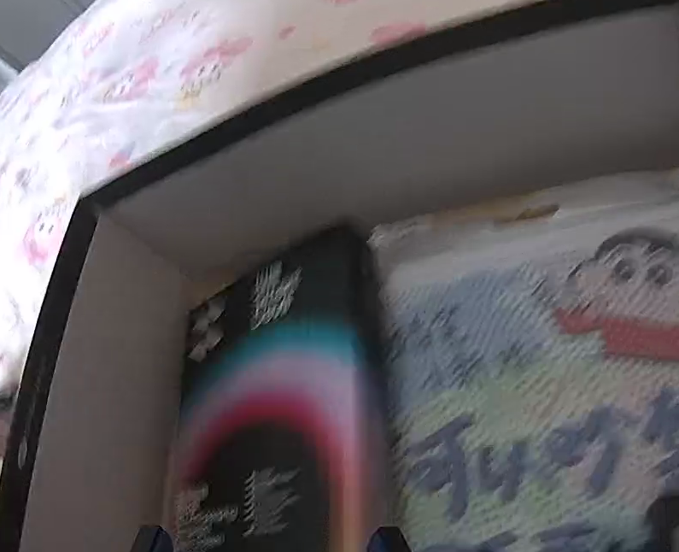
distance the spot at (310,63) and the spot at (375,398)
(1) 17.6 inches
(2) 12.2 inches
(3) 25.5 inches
2

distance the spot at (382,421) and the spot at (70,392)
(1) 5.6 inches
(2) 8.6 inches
1

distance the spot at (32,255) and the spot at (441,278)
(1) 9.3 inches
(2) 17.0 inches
2

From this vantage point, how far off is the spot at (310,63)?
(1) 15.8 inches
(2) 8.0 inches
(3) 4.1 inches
1

